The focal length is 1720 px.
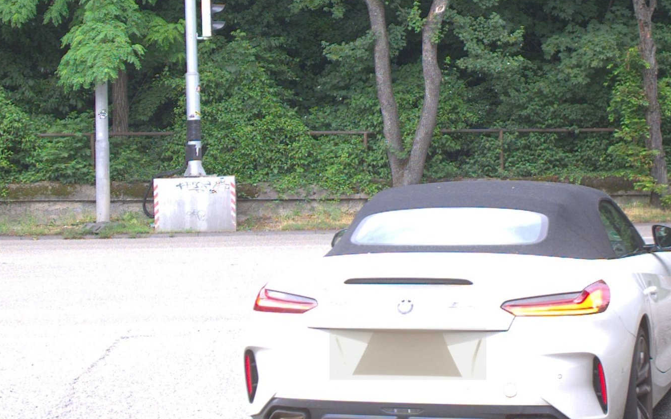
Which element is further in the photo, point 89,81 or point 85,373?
point 89,81

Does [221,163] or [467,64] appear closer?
[221,163]

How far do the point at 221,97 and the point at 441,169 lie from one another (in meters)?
4.29

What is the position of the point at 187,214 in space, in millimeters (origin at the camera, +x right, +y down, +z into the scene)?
(-2567, 95, 29724)

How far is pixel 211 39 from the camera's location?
30.2 meters

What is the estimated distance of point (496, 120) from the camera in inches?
1286

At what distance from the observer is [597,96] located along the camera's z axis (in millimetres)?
32200

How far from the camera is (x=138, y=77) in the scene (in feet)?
106

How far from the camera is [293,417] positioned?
7518 millimetres

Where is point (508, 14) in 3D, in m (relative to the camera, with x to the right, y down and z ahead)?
(3.25, -3.65, 32.38)

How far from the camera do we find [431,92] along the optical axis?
3202 cm

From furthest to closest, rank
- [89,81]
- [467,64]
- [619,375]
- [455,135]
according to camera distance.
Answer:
[467,64], [455,135], [89,81], [619,375]

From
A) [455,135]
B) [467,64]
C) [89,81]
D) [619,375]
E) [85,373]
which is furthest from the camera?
[467,64]

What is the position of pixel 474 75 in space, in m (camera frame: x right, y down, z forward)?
(2.61, -2.51, 32.41)

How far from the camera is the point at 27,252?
85.5 ft

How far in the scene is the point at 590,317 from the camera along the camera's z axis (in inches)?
293

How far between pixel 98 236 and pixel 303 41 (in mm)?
7179

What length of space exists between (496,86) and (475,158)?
4.93ft

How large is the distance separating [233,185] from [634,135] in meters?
7.13

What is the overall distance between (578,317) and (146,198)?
958 inches

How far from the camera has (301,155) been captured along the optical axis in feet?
105

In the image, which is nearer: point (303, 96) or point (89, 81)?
point (89, 81)

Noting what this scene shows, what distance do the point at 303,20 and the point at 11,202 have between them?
7.01 metres
